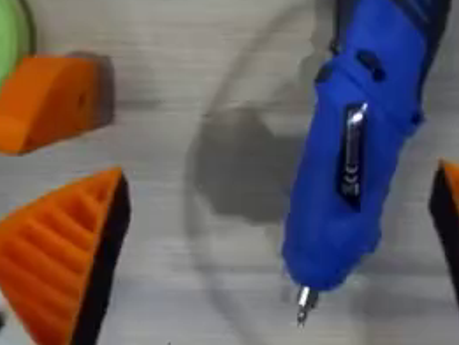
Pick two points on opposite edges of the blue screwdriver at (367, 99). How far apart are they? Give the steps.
Real size ≈ 5.2 cm
Edges: (315, 87), (421, 112)
Size in pixels = √((421 − 315)² + (112 − 87)²) = 109 px
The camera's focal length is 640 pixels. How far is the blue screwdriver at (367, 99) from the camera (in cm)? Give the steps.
Depth = focal length × real size ÷ size in pixels = 640 × 5.2 ÷ 109 = 30.5 cm
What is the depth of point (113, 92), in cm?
34.9
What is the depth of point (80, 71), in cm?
31.3
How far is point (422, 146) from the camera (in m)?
0.343
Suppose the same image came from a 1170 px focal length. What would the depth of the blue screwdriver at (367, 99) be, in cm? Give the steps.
Depth = focal length × real size ÷ size in pixels = 1170 × 5.2 ÷ 109 = 55.8 cm
